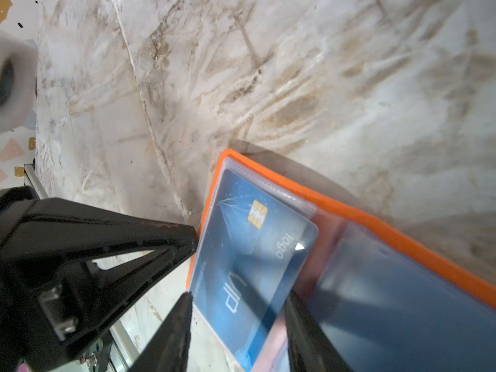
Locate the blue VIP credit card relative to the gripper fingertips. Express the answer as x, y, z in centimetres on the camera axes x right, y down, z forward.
(1.0, -2.7, 0.1)
